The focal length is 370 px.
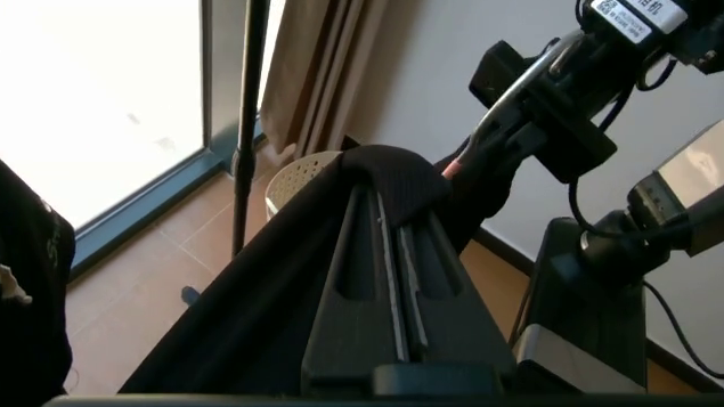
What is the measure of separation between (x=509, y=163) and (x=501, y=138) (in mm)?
21

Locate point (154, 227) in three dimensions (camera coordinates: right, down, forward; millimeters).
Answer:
(-744, 86, 1301)

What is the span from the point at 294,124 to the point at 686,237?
4.119 ft

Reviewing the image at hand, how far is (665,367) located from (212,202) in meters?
1.984

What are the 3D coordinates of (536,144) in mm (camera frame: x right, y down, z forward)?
(134, -45, 282)

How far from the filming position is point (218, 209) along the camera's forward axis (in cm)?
140.5

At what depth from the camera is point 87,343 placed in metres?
1.054

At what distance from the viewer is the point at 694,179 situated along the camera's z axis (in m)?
0.393

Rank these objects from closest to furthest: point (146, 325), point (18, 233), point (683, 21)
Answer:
point (683, 21)
point (18, 233)
point (146, 325)

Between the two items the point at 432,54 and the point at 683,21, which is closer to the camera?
the point at 683,21

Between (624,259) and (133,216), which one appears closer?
(624,259)

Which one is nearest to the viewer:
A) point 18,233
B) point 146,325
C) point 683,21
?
point 683,21

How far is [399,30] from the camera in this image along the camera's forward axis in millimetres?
1221

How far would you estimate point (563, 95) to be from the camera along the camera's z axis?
0.897 ft

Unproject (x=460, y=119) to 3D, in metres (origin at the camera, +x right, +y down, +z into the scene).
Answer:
(0.351, -0.302, 1.320)

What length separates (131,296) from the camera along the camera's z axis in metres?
1.151

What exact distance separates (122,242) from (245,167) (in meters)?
1.073

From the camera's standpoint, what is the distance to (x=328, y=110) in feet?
4.485

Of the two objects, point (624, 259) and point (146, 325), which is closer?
point (624, 259)

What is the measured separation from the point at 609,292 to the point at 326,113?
1098 millimetres

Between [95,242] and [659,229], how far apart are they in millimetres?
1427

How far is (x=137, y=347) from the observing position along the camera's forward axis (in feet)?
3.523

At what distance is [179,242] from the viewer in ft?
4.230
